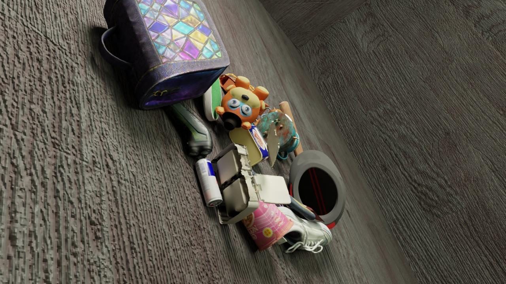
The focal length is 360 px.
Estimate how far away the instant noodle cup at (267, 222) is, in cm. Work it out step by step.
Opposite edges: (289, 219), (258, 250)
Physical size across the view ≈ 9.4 cm
Size in pixels = sqrt((289 - 258)^2 + (250 - 219)^2) = 44 px
Distance = focal length * physical size / size in pixels = 360 * 9.4 / 44 = 76.9 cm
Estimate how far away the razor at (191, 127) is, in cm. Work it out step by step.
Opposite edges: (178, 102), (205, 157)
Physical size across the view ≈ 12.6 cm
Size in pixels = sqrt((205 - 178)^2 + (157 - 102)^2) = 61 px
Distance = focal length * physical size / size in pixels = 360 * 12.6 / 61 = 74.4 cm
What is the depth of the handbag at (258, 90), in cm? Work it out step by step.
Opposite edges: (221, 75), (269, 108)
Physical size across the view ≈ 18.9 cm
Size in pixels = sqrt((269 - 221)^2 + (108 - 75)^2) = 58 px
Distance = focal length * physical size / size in pixels = 360 * 18.9 / 58 = 117.3 cm
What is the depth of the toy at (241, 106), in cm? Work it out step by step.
Opposite edges: (262, 86), (225, 128)
Physical size across the view ≈ 14.4 cm
Size in pixels = sqrt((262 - 225)^2 + (128 - 86)^2) = 56 px
Distance = focal length * physical size / size in pixels = 360 * 14.4 / 56 = 92.6 cm
